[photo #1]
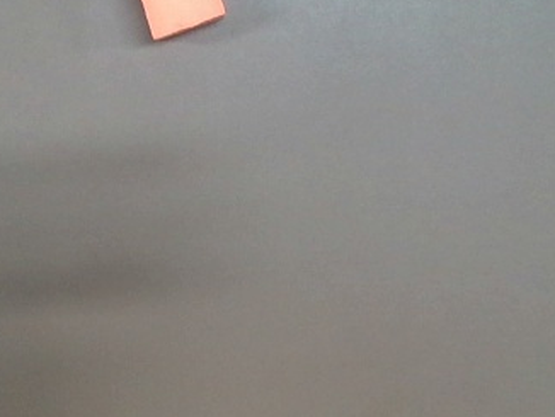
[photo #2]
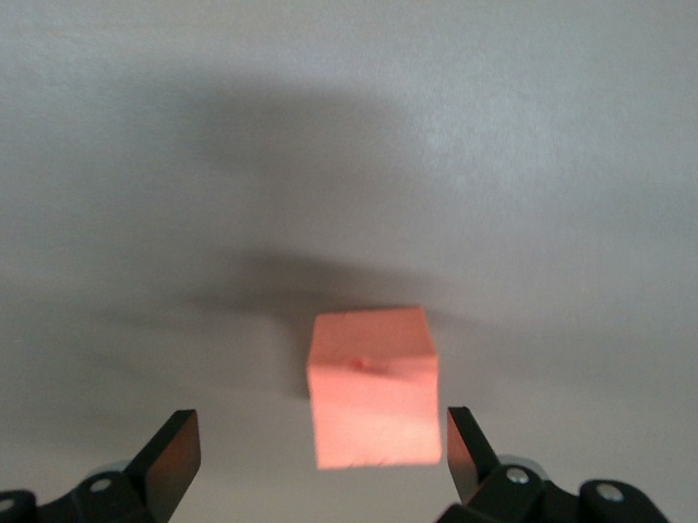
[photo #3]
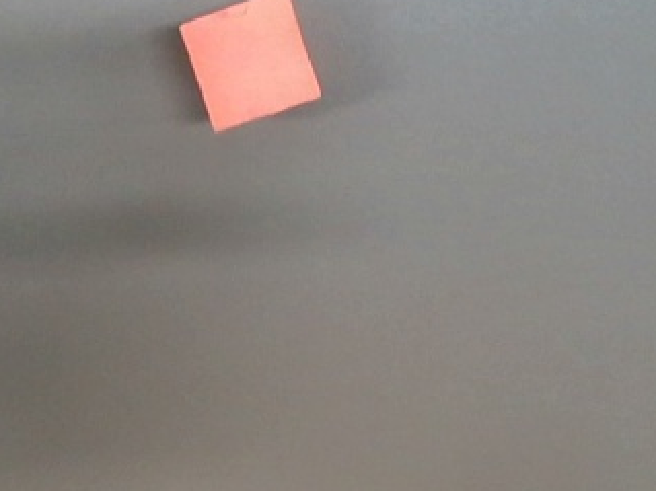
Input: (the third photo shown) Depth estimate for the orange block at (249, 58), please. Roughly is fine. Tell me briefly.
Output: Looks like 0.44 m.
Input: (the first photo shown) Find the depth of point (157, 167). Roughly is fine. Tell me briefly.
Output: It's roughly 0.61 m from the lens.
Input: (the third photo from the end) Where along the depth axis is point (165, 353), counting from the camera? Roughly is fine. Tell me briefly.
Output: About 0.66 m.
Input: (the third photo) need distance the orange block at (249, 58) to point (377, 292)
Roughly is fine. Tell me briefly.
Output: Approximately 0.18 m.
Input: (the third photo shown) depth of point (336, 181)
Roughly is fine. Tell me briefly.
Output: Close to 0.50 m.
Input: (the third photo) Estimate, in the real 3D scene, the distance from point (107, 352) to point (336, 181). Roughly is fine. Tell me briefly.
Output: It's about 0.19 m.
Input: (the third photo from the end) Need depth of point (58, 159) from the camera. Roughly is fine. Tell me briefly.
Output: Depth: 0.60 m.
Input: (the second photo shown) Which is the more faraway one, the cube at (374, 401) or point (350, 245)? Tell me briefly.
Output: It would be point (350, 245).
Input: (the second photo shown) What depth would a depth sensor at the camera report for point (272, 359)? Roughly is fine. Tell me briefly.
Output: Somewhere near 0.26 m.
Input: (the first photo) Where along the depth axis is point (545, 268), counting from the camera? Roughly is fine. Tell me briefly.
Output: Approximately 0.67 m.
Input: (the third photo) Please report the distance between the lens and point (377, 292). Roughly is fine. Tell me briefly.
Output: Maybe 0.53 m.
